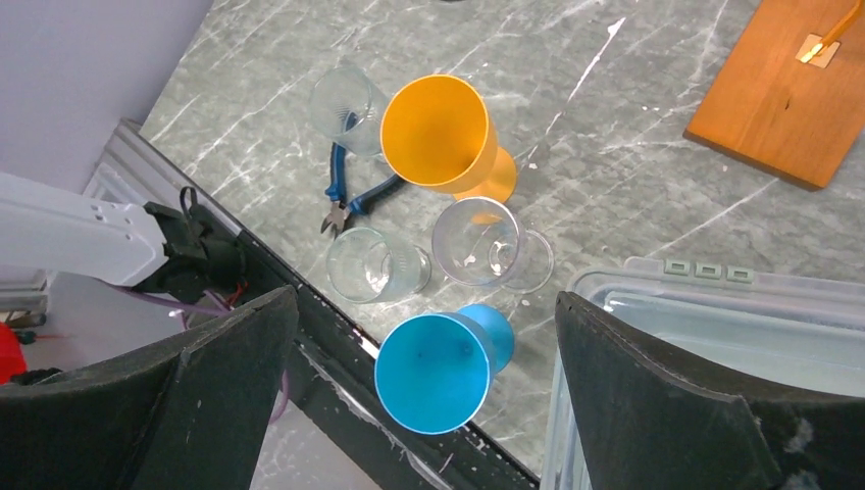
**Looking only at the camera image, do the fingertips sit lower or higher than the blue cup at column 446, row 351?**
Higher

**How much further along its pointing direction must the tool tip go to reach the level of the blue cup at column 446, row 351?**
Approx. 4.1in

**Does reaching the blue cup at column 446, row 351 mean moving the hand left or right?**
Right

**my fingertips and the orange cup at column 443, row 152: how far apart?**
Approx. 10.8in

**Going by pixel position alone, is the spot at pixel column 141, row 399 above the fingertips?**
No

